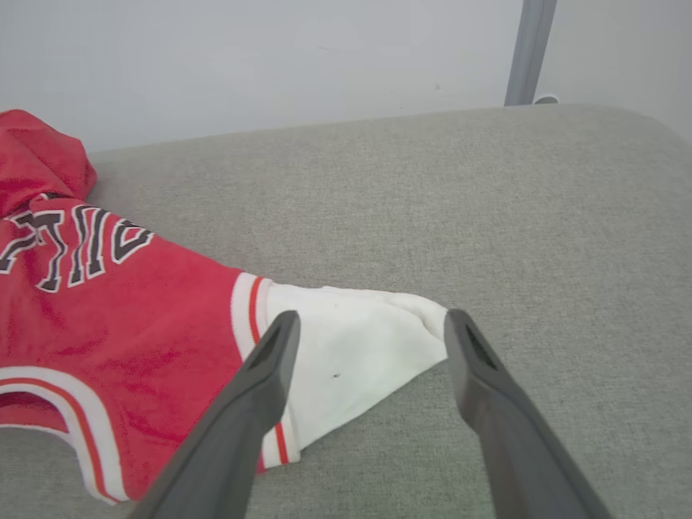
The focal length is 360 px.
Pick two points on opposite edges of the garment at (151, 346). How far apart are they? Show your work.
True span ≈ 12.6 cm
Edges: (86, 487), (195, 253)
Apparent span = √((195 − 86)² + (487 − 253)²) = 258 px
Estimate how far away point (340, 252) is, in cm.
24.6
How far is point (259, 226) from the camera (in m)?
0.267
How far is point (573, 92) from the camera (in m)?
0.585
